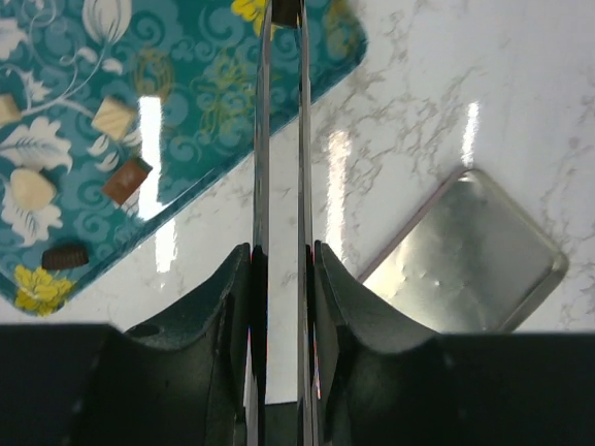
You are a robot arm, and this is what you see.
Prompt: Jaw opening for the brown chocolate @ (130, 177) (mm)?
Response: 20 millimeters

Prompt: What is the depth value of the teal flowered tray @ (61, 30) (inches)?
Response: 12.0 inches

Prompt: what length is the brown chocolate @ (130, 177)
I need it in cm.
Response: 3.8 centimeters

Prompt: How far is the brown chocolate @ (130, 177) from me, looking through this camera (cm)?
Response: 32.7 centimeters

